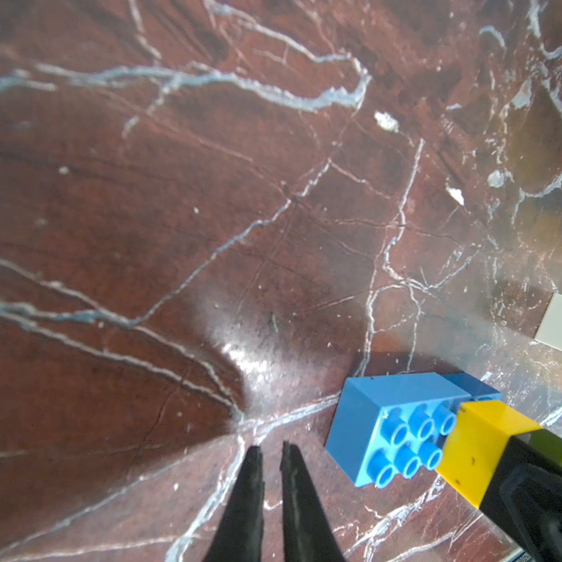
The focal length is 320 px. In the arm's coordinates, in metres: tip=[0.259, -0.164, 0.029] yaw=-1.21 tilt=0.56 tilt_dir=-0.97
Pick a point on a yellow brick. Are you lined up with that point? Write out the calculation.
Yellow brick: at (489, 422)
Going straight down, the gripper lands at: (249, 425)
Offset right in the image ~ 0.100 m
Offset up in the image ~ -0.023 m
Image right, in the arm's axes = (cos(yaw), sin(yaw)) = (cos(-1.21), sin(-1.21)) = (0.353, -0.936)
Image up, in the arm's axes = (-sin(yaw), cos(yaw)) = (0.936, 0.353)
Move = offset right * image right + offset up * image up = 0.100 * (0.353, -0.936) + (-0.023) * (0.936, 0.353) = (0.014, -0.102) m
Target = tip + move = (0.259, -0.164) + (0.014, -0.102) = (0.273, -0.266) m
Distance to move = sqrt(0.014**2 + (-0.102)**2) = 0.103 m
Lined up (within 0.02 m)? 0.103 >= 0.02, so no
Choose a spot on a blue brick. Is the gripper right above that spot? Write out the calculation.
Blue brick: at (402, 406)
Going straight down, the gripper lands at: (249, 425)
Offset right in the image ~ 0.055 m
Offset up in the image ~ -0.004 m
Image right, in the arm's axes = (cos(yaw), sin(yaw)) = (cos(-1.21), sin(-1.21)) = (0.353, -0.936)
Image up, in the arm's axes = (-sin(yaw), cos(yaw)) = (0.936, 0.353)
Move = offset right * image right + offset up * image up = 0.055 * (0.353, -0.936) + (-0.004) * (0.936, 0.353) = (0.016, -0.053) m
Target = tip + move = (0.259, -0.164) + (0.016, -0.053) = (0.275, -0.217) m
Distance to move = sqrt(0.016**2 + (-0.053)**2) = 0.055 m
Lined up (within 0.02 m)? 0.055 >= 0.02, so no
